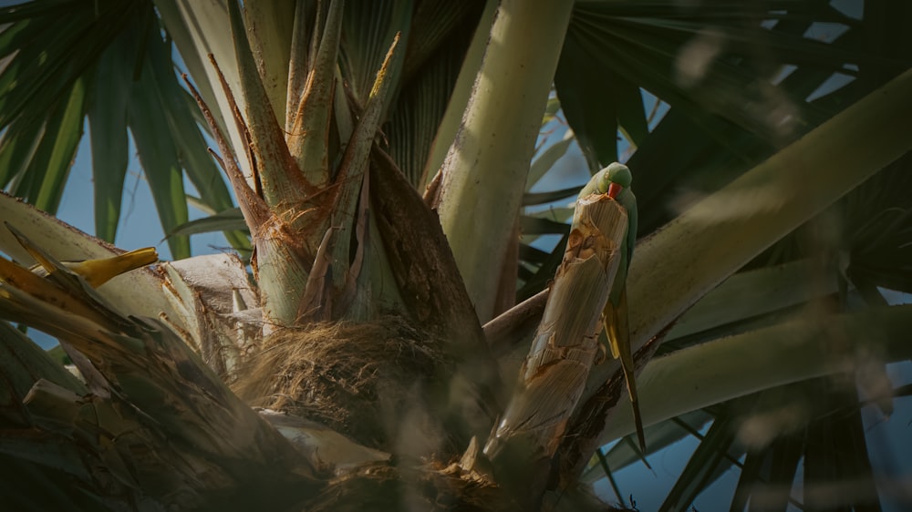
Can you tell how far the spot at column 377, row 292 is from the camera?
1.91m.
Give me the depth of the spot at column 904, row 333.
2.18m.
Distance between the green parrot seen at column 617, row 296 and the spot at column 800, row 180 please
0.35m.
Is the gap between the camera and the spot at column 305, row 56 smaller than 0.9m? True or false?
False.
